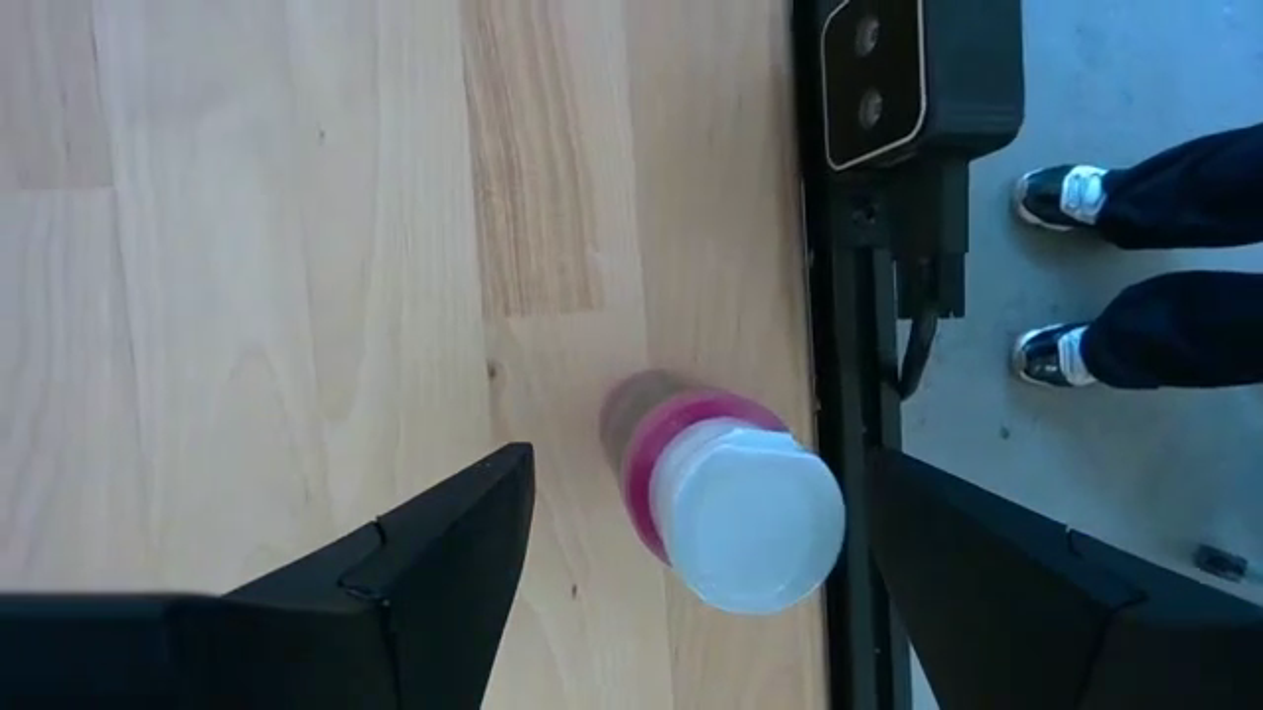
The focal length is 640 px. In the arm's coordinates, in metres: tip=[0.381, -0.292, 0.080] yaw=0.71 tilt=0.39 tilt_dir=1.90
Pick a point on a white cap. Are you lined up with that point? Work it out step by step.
White cap: at (746, 505)
Going straight down, the gripper lands at: (696, 472)
Offset right in the picture ≈ 0.004 m
Offset up in the picture ≈ -0.002 m
Picture right, in the arm's axes = (cos(yaw), sin(yaw)) = (cos(0.71), sin(0.71)) = (0.758, 0.652)
Picture up, in the arm's axes = (-sin(yaw), cos(yaw)) = (-0.652, 0.758)
Move = offset right × picture right + offset up × picture up = 0.004 × (0.758, 0.652) + (-0.002) × (-0.652, 0.758) = (0.004, 0.001) m
Goal = tip + move = (0.381, -0.292) + (0.004, 0.001) = (0.385, -0.291) m
Length of the move = √(0.004² + 0.001²) = 0.004 m
Lined up (within 0.02 m)? 0.004 < 0.02, so yes
